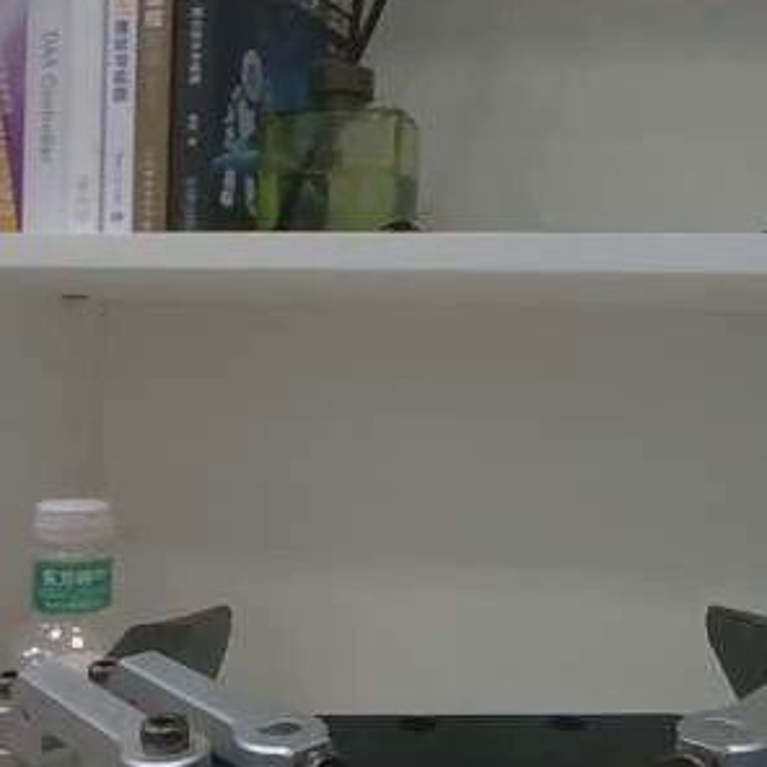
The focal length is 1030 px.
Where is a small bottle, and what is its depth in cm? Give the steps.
Location: (71, 527)
Endpoints: (35, 580), (113, 586)
Size in the image = sqrt((113 - 35)**2 + (586 - 580)**2) = 78 px
Physical size ~ 3.9 cm
Depth = focal length * physical size / size in the image = 1030 * 3.9 / 78 = 51.5 cm
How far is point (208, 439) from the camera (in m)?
0.748
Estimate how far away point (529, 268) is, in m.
0.472
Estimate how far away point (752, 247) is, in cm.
45.2
